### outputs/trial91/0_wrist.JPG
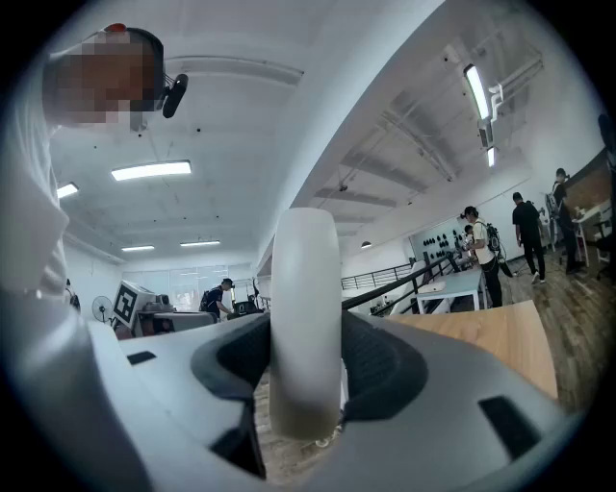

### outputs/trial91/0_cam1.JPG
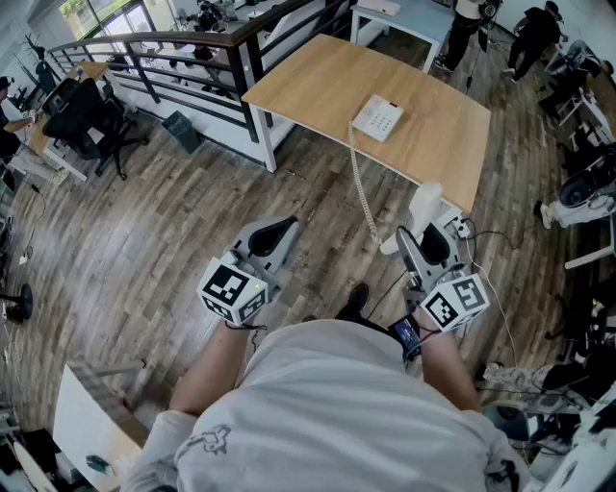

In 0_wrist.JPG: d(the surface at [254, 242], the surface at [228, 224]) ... 1.36 m
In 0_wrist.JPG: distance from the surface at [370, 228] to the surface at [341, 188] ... 5.42 m
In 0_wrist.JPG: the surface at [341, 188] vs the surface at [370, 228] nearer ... the surface at [341, 188]
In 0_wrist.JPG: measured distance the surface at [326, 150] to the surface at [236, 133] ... 1.96 m
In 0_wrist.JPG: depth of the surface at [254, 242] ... 5.73 m
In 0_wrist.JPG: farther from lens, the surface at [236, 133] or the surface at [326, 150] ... the surface at [236, 133]
